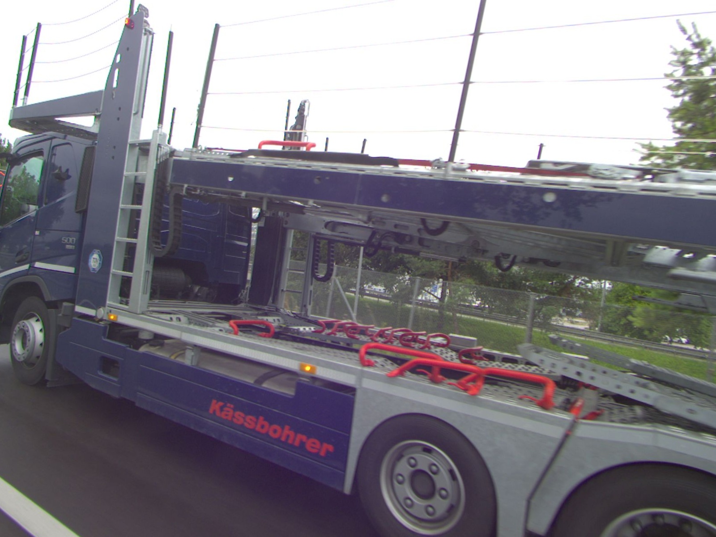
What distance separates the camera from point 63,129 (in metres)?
5.16

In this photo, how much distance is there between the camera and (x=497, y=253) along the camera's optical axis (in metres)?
4.63

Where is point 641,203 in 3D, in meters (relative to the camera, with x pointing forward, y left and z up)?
(1.99, -1.23, 0.27)

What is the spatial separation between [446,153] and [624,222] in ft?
2.98

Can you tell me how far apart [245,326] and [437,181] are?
254 centimetres

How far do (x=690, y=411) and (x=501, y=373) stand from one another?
1.31 m

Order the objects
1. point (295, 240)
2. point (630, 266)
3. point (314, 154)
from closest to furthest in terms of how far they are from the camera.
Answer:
1. point (314, 154)
2. point (630, 266)
3. point (295, 240)

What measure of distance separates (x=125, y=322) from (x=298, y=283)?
2370mm

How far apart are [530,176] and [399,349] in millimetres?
2472

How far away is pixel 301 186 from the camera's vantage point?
2857 mm

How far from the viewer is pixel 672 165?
6.89 feet

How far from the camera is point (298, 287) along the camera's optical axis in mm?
5661

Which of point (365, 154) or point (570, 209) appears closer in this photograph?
point (570, 209)

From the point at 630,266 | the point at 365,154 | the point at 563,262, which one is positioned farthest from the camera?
the point at 563,262

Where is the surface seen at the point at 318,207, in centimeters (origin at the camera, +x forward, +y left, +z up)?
(295, 27, 39)

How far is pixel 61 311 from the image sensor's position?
4267mm

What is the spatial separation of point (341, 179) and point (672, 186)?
163 centimetres

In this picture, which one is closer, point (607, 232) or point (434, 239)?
point (607, 232)

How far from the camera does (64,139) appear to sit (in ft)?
14.5

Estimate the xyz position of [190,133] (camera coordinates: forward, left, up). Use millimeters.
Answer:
(3537, 1361, 1051)

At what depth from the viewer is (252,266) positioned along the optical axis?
5310 mm

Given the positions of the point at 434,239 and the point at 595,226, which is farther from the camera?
the point at 434,239

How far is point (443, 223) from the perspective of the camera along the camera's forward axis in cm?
251
